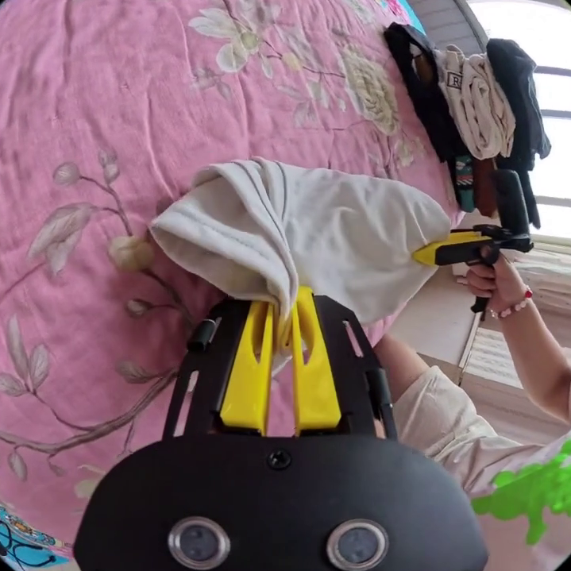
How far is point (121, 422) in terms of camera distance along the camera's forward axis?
156 millimetres

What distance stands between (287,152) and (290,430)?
0.392 metres

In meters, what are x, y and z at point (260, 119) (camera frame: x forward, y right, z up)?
(0.212, -0.029, 0.188)

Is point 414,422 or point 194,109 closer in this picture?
point 194,109

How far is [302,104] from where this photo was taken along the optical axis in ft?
0.813

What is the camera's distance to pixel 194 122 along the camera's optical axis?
16.7 centimetres

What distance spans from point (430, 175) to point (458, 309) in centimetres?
150.7

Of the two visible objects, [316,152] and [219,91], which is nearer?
[219,91]

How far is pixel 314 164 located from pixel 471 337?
1.673 m

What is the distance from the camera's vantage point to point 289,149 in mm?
244

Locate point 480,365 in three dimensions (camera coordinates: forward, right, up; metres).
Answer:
(1.082, 1.293, -0.534)

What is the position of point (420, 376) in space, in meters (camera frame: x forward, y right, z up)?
(0.478, 0.341, -0.229)

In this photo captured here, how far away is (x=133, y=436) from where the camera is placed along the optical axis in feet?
0.532

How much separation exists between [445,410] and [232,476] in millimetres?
573

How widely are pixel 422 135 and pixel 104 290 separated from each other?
30.69 inches

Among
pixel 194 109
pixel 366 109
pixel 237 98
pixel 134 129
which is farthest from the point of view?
pixel 366 109

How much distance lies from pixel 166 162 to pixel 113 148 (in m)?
0.049

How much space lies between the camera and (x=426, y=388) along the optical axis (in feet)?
1.463

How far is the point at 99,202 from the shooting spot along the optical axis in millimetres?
132

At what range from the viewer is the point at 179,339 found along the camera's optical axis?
191mm

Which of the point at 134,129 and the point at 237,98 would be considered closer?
the point at 134,129

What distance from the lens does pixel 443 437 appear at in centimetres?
35.1

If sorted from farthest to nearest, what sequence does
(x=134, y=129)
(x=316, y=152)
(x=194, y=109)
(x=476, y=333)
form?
(x=476, y=333) > (x=316, y=152) > (x=194, y=109) > (x=134, y=129)
